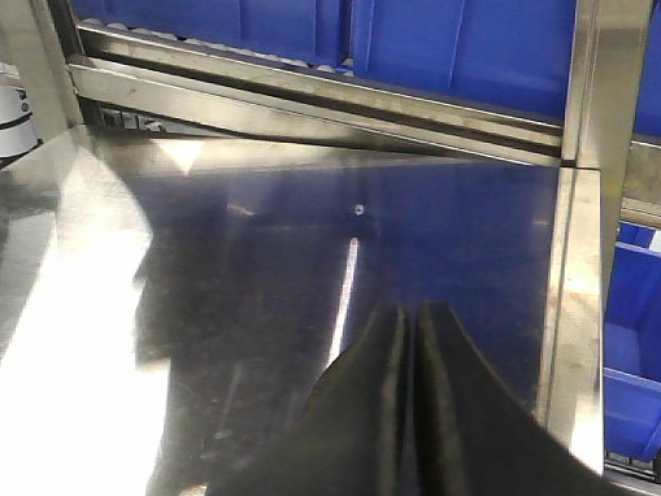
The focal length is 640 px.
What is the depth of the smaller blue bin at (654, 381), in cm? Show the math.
Real size ~ 38.3 cm
Opposite edges: (654, 253), (654, 455)
Apparent size = 455 - 253 = 202 px
Distance = focal length * real size / apparent size = 640 * 38.3 / 202 = 121.3 cm
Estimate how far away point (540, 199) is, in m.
0.599
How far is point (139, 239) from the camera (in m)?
0.545
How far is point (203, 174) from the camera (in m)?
0.650
